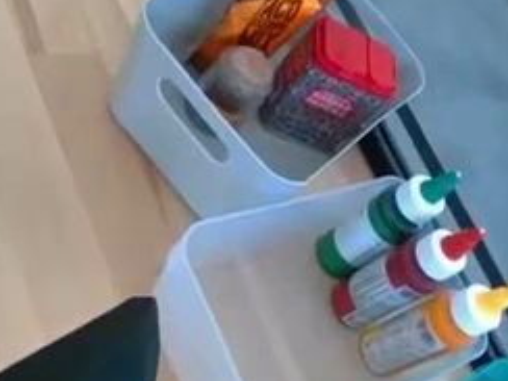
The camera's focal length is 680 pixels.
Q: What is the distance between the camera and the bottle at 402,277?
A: Maybe 405 mm.
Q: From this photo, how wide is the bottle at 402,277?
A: Something like 32 mm.
